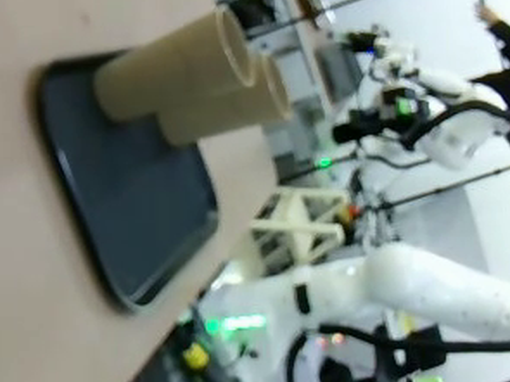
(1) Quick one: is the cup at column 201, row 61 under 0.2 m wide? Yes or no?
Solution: Yes.
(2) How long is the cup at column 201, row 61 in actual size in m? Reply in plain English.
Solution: About 0.176 m.
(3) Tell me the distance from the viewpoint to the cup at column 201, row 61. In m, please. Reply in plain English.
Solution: It's about 0.621 m away.
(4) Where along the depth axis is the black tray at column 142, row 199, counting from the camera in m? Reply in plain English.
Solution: Maybe 0.706 m.
